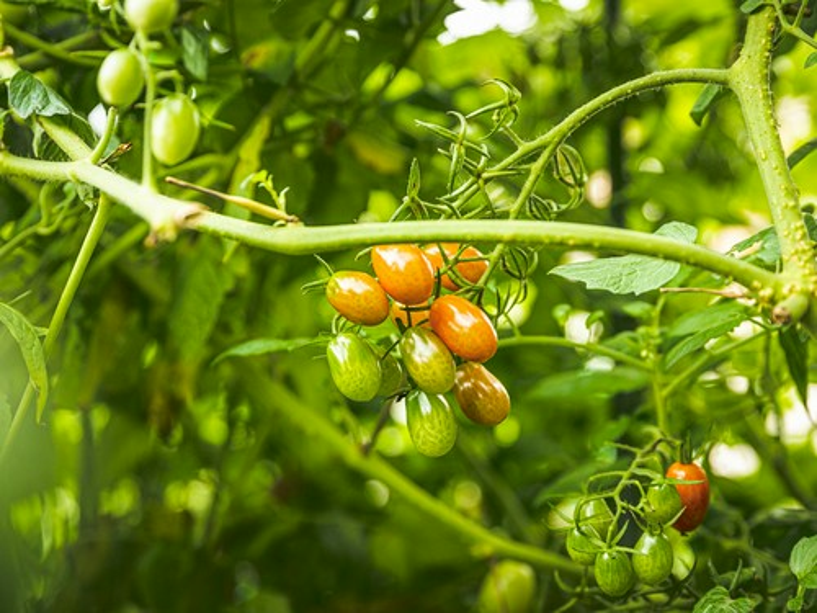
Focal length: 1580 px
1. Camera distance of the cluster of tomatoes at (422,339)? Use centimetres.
67.4 centimetres.
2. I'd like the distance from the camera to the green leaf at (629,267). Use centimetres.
69.4 centimetres.
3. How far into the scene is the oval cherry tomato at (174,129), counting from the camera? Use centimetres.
60.3 centimetres.
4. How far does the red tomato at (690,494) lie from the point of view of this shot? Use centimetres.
75.5 centimetres.
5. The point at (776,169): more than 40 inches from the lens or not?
No.
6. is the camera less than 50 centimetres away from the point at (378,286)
No.
